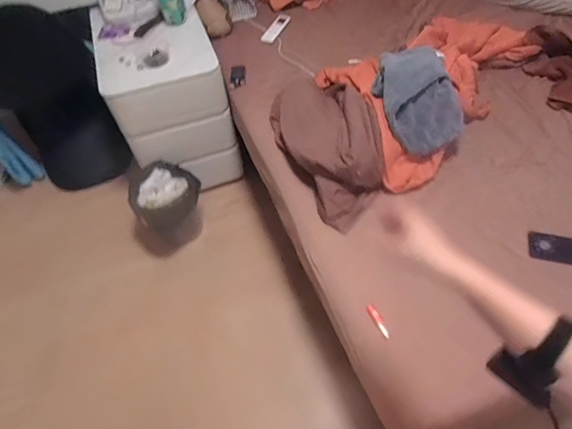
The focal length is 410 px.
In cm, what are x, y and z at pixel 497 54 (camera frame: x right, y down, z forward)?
(73.9, -55.9, 139.9)

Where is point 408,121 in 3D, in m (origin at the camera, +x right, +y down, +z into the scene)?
(0.312, -0.237, 1.037)

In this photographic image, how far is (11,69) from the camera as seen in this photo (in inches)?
58.67

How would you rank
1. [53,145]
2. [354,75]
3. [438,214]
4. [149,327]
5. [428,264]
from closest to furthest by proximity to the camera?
1. [428,264]
2. [438,214]
3. [354,75]
4. [53,145]
5. [149,327]

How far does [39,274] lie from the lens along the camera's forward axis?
1.829m

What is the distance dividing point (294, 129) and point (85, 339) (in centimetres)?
141.4

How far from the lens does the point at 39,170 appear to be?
73.85 inches

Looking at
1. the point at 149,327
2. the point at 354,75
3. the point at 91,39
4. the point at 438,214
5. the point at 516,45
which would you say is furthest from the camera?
the point at 149,327

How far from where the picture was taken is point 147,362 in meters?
2.007

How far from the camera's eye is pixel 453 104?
1.057 meters

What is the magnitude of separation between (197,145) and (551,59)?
1255mm

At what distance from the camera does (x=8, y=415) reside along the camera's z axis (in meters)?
1.636

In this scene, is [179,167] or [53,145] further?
[53,145]

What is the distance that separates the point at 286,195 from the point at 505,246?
0.578 meters

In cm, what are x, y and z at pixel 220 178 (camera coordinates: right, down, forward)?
(-25.6, -14.1, 165.8)

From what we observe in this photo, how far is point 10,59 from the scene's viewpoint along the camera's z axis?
4.799 ft

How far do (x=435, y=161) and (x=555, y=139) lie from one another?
0.417m

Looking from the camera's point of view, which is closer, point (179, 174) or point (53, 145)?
point (179, 174)

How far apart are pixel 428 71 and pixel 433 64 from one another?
4.7cm

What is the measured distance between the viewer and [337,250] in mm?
1008

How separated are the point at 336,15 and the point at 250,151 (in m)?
0.782

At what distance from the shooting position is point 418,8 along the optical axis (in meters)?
1.666

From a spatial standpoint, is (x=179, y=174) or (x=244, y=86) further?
(x=179, y=174)
